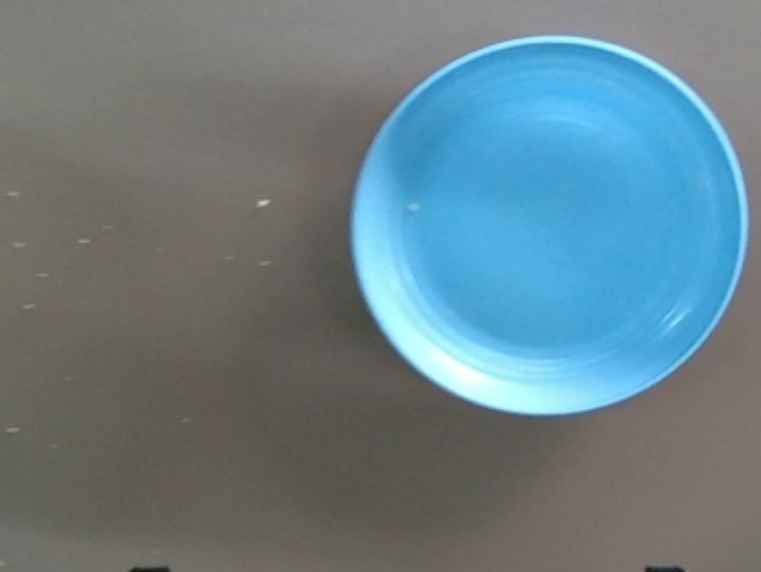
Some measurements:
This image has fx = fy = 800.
**Question:** How far does the blue plate lie from the point of view of this shot? A rough figure will do.
**Answer:** ~416 millimetres

**Question:** To pick up the blue plate, how wide is it across? A rough figure will do.
**Answer:** ~198 millimetres

